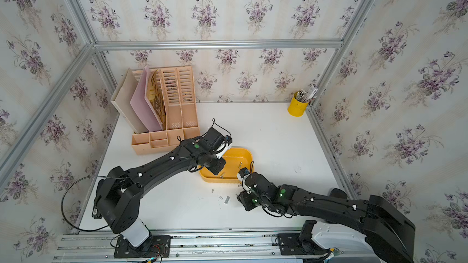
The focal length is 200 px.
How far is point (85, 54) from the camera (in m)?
0.877
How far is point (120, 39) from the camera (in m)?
0.969
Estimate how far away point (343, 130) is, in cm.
102.4
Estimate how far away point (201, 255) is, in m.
0.735
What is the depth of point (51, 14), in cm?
73.1
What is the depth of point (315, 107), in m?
1.258
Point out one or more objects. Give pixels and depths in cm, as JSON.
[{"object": "beige folder", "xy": [122, 97], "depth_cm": 84.8}, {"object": "yellow pen holder cup", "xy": [296, 107], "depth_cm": 111.5}, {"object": "pink folder", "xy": [151, 123], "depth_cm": 97.4}, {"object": "pens in cup", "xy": [307, 97], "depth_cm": 109.3}]
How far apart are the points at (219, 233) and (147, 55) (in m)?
0.897
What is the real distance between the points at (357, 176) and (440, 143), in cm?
35.7
